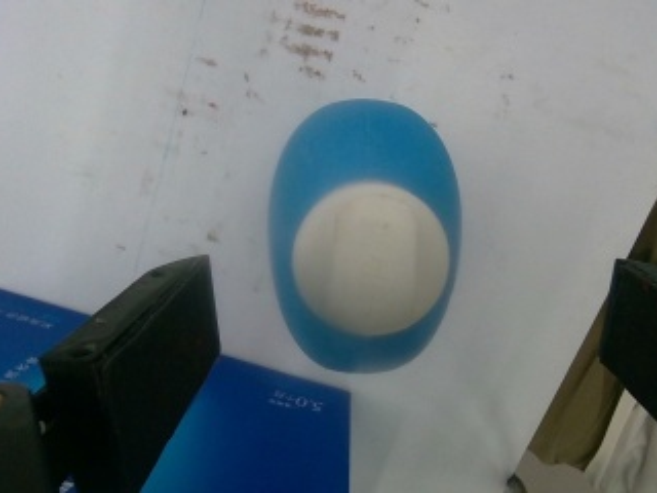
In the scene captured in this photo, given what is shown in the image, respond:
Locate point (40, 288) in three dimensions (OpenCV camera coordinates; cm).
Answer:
(-17.8, 2.6, 28.9)

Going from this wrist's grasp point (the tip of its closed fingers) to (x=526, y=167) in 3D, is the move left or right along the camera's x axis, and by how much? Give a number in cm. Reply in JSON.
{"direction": "right", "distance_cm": 10.1}

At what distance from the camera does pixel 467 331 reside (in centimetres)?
28.6

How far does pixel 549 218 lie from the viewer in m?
0.267

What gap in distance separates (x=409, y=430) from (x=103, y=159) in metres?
0.260

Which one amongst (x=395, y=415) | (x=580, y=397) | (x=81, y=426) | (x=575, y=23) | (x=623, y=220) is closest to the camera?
(x=81, y=426)

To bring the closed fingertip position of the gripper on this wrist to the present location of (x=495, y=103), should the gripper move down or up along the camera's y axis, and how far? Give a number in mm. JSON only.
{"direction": "up", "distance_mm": 91}

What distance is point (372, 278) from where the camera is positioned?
0.262ft

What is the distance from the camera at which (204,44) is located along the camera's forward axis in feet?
0.829

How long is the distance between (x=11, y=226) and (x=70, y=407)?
26.8 cm

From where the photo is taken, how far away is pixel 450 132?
0.258m

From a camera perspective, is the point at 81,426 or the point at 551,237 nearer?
the point at 81,426

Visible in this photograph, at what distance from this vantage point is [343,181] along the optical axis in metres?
0.085

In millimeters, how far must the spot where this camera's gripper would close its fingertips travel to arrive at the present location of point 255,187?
174

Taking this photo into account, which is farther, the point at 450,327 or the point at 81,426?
the point at 450,327

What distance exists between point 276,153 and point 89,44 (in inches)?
4.59

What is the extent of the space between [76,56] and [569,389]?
45.4cm

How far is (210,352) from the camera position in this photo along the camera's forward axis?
9.7 cm

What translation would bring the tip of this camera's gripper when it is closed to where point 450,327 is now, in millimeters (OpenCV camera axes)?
(61, 45, 173)

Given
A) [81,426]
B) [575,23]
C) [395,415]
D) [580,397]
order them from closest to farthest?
[81,426] → [575,23] → [395,415] → [580,397]

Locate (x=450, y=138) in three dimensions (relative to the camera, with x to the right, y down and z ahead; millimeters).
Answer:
(72, -64, 258)

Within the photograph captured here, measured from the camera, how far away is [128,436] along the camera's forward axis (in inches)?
2.71

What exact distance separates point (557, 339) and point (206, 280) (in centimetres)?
26.6

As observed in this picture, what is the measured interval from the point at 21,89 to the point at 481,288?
294mm

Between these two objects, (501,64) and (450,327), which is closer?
(501,64)

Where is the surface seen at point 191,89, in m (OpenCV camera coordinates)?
(-0.077, -0.089, 0.259)

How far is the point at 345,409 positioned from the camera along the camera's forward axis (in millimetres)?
277
